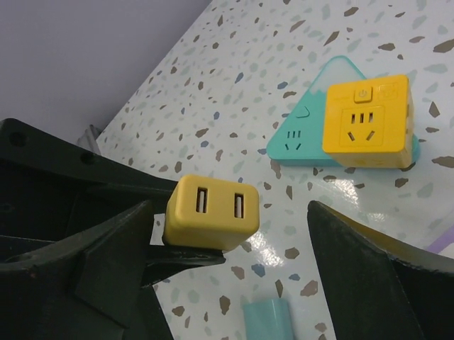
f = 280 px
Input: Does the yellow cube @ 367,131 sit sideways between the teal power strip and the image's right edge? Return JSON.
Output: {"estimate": "yes"}
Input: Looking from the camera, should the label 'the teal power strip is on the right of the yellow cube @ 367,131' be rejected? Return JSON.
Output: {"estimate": "yes"}
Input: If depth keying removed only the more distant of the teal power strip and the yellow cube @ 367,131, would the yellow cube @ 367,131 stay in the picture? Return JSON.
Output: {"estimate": "yes"}
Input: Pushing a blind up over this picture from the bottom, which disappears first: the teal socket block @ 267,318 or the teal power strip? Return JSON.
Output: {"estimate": "the teal socket block"}
